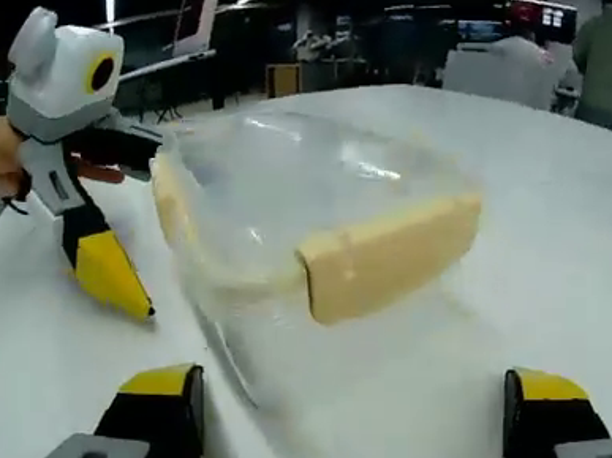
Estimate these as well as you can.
<question>Does the camera see the spot at column 560, row 144 at a greater distance than the spot at column 530, row 79?</question>
<answer>No</answer>
<question>Tell me how far into the scene the spot at column 207, row 38 sits, measured from the camera.</question>
<answer>0.711 metres or so.</answer>
<question>The spot at column 386, row 32 farther than the spot at column 470, row 408 by?</question>
<answer>Approximately 4.637 metres.</answer>
<question>Tell me the distance from the camera to the spot at column 574, row 2.</question>
<answer>Depth: 2.996 metres.</answer>
<question>How far is the spot at column 207, row 38 away from the spot at column 345, row 455?</question>
<answer>The distance is about 0.866 metres.</answer>
<question>Could you estimate how far the spot at column 345, row 455 is from the camera?</question>
<answer>Depth: 0.096 metres.</answer>
<question>How far does the spot at column 560, row 144 sit from the spot at column 574, row 2?</question>
<answer>approx 5.661 metres</answer>
